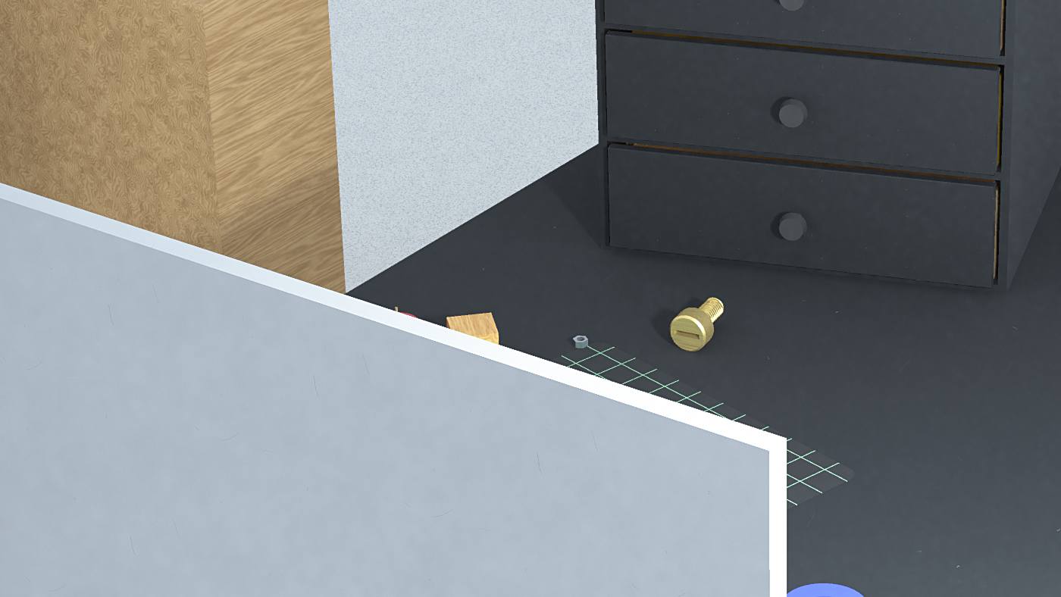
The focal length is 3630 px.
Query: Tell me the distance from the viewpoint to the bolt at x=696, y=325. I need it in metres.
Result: 3.4 meters
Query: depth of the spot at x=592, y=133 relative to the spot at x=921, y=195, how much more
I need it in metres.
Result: 2.3 meters
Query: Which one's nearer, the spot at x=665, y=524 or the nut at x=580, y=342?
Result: The spot at x=665, y=524
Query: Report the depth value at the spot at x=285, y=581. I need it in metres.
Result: 2.7 meters
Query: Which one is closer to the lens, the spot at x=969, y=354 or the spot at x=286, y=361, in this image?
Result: The spot at x=286, y=361
